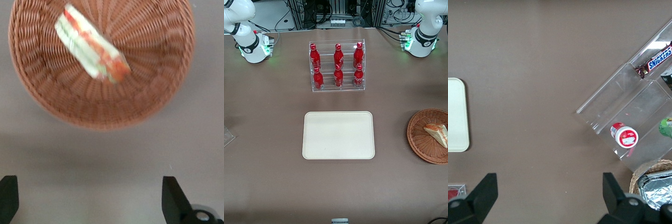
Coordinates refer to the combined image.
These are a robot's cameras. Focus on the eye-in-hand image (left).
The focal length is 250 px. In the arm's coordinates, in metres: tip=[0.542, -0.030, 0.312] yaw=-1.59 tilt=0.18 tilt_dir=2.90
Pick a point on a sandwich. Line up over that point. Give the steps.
Sandwich: pixel (93, 45)
Where the gripper would land: (109, 72)
Gap right in the image: about -0.018 m
Gap up in the image: about 0.063 m
Image right, in the arm's axes = (cos(yaw), sin(yaw)) = (cos(-1.59), sin(-1.59)) = (-0.019, -1.000)
Image up, in the arm's axes = (-sin(yaw), cos(yaw)) = (1.000, -0.019)
Move = gap right * image right + gap up * image up = -0.018 * (-0.019, -1.000) + 0.063 * (1.000, -0.019) = (0.063, 0.017) m
Goal = tip + move = (0.542, -0.030) + (0.063, 0.017) = (0.605, -0.013) m
Distance to move = sqrt(0.063^2 + 0.017^2) = 0.065 m
Lined up to begin with (within 0.02 m)? 0.065 >= 0.02, so no
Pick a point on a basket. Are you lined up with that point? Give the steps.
Basket: pixel (158, 79)
Where the gripper would land: (109, 72)
Gap right in the image: about 0.088 m
Gap up in the image: about -0.007 m
Image right, in the arm's axes = (cos(yaw), sin(yaw)) = (cos(-1.59), sin(-1.59)) = (-0.019, -1.000)
Image up, in the arm's axes = (-sin(yaw), cos(yaw)) = (1.000, -0.019)
Move = gap right * image right + gap up * image up = 0.088 * (-0.019, -1.000) + (-0.007) * (1.000, -0.019) = (-0.009, -0.088) m
Goal = tip + move = (0.542, -0.030) + (-0.009, -0.088) = (0.533, -0.118) m
Distance to move = sqrt((-0.009)^2 + (-0.088)^2) = 0.088 m
Lined up (within 0.02 m)? 0.088 >= 0.02, so no
